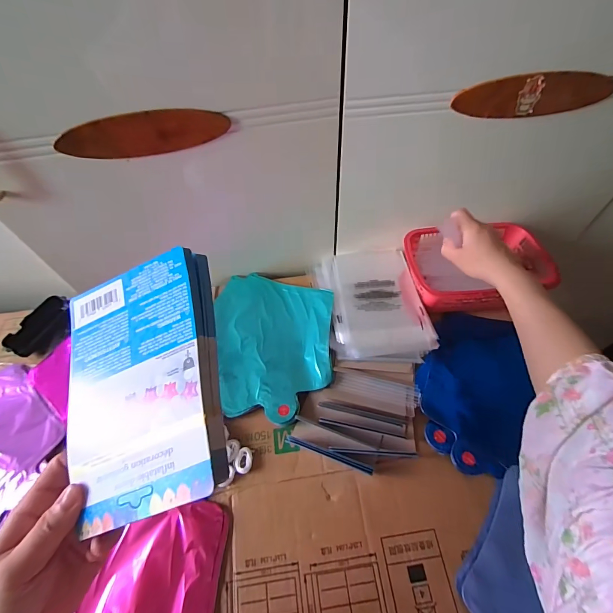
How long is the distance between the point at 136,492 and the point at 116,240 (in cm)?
40.2

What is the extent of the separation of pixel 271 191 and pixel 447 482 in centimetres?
56.4

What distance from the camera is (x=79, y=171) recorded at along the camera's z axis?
0.430m

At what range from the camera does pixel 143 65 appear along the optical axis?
1.642 ft

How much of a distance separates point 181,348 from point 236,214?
1.516ft

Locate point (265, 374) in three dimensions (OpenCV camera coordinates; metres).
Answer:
(-0.062, 0.102, 0.506)

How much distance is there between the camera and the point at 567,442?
299mm

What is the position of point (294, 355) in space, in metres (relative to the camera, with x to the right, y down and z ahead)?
(-0.019, 0.076, 0.523)

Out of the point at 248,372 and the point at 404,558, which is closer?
the point at 404,558

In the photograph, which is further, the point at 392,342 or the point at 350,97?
the point at 350,97

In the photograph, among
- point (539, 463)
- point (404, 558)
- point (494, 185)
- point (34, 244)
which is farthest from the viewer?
point (494, 185)

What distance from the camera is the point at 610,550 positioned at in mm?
231

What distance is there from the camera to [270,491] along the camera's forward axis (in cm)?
43.6

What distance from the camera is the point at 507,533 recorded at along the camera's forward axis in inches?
15.55

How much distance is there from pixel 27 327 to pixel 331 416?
1.719ft

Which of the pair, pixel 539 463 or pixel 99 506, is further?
pixel 539 463

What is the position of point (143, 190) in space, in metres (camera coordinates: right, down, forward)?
(-0.252, -0.179, 0.526)

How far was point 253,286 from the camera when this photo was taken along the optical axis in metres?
0.609

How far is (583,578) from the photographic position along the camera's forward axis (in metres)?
0.246

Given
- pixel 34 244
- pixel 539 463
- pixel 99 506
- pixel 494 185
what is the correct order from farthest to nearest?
1. pixel 494 185
2. pixel 34 244
3. pixel 539 463
4. pixel 99 506

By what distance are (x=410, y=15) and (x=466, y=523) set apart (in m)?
0.760

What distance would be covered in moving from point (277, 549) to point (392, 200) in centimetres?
61.2

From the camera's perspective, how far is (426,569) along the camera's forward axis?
39.1 centimetres
